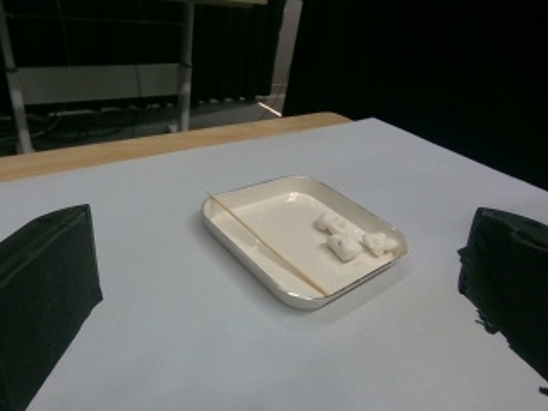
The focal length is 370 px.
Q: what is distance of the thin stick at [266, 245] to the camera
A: ~13.0 in.
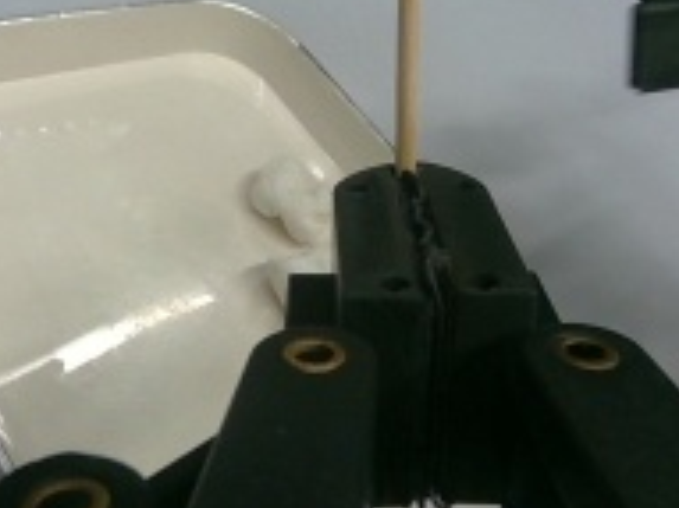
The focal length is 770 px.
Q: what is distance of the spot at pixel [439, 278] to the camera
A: ~3.4 in.
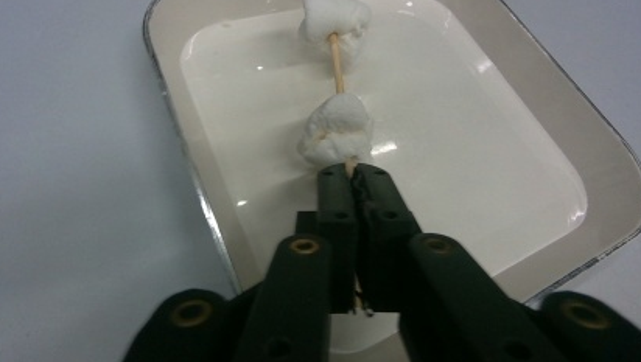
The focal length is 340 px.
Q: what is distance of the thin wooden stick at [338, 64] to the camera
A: ~4.5 in.
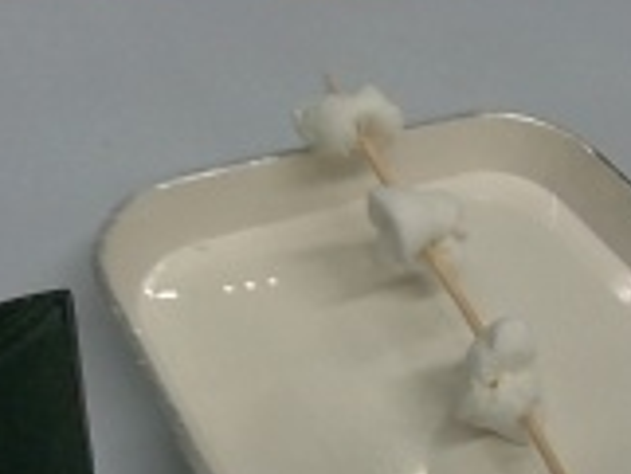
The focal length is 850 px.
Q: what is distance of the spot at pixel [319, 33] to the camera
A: ~12.4 in.
